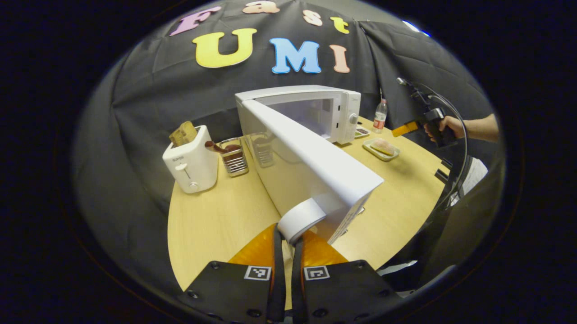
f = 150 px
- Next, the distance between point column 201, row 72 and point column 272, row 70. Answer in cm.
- approximately 38.5 centimeters
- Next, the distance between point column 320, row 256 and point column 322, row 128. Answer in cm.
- approximately 56.3 centimeters
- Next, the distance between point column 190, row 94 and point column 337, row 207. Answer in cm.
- approximately 74.4 centimeters
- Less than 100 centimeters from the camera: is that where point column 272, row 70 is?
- yes
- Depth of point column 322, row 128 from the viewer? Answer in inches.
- approximately 22.5 inches
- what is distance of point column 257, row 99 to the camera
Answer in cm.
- approximately 32.9 centimeters
